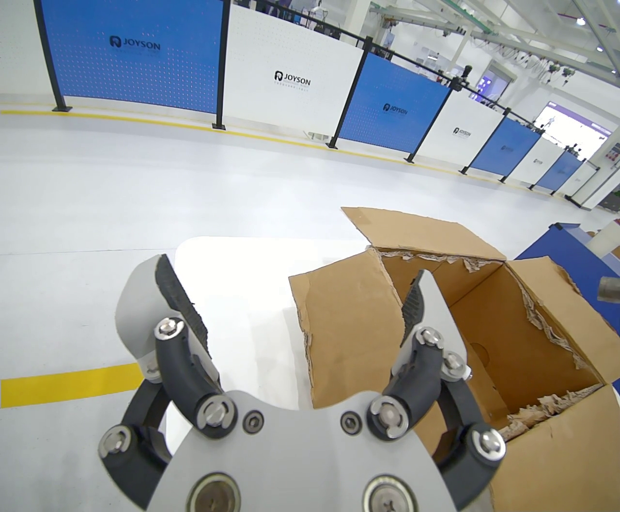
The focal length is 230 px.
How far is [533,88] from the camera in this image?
16.090 feet

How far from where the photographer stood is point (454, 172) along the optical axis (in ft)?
13.778

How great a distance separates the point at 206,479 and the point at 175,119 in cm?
300.5

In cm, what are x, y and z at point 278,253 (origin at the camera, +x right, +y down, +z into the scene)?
(-4.6, -1.8, 47.7)

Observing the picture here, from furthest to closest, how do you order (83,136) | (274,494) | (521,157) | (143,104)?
(521,157) > (143,104) > (83,136) > (274,494)

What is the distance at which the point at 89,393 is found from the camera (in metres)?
0.730

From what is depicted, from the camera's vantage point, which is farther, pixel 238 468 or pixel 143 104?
pixel 143 104

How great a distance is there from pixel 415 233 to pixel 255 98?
8.992ft

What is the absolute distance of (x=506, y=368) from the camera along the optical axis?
0.381 meters

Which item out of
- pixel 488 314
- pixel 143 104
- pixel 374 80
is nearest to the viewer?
pixel 488 314

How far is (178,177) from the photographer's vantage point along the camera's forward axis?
5.476 feet

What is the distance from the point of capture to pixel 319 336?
0.857 ft

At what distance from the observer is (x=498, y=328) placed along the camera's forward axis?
1.329ft

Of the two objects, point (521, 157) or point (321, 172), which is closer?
point (321, 172)

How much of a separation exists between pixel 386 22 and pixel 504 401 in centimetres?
699.9

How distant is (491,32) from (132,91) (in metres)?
6.866

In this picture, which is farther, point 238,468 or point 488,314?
point 488,314

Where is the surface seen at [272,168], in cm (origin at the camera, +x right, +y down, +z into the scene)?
(-26.7, -89.1, 219.3)

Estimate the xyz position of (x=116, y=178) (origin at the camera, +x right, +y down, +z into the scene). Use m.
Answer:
(-1.223, -0.550, 1.472)

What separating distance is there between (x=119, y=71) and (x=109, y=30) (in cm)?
30.4

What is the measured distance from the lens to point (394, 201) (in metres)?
2.481

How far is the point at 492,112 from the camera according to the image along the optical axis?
3.641 m

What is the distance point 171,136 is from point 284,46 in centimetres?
141.4
